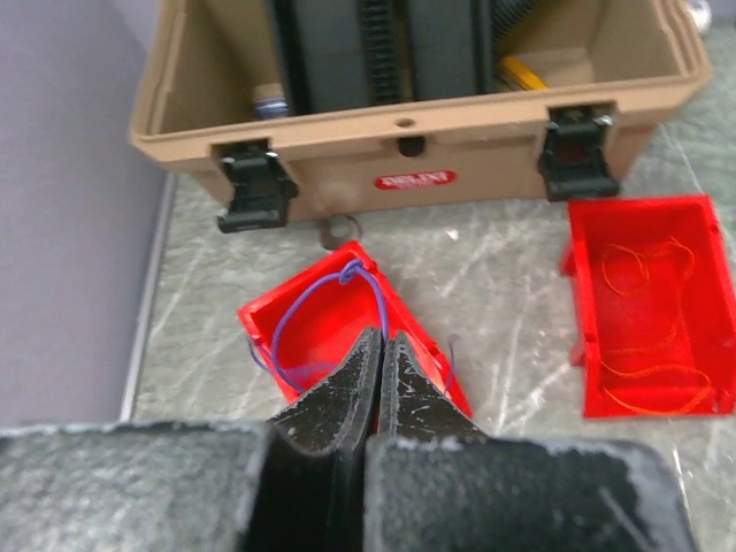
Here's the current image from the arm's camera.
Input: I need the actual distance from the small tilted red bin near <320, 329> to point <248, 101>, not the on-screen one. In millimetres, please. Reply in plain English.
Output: Taking depth into account, the small tilted red bin near <320, 329> and point <248, 101> are 294 millimetres apart.
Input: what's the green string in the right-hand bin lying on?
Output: the string is orange, not green; it's lying on the bin's red bottom.
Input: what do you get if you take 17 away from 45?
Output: 45 minus 17 is 28.
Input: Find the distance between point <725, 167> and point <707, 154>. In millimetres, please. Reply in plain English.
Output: Straight-line distance, point <725, 167> to point <707, 154>: 22 millimetres.
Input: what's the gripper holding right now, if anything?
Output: it's holding a purple cord between its fingertips.
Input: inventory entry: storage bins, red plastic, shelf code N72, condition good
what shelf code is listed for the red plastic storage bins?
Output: the shelf code listed is N72.
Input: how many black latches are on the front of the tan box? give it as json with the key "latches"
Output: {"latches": 2}
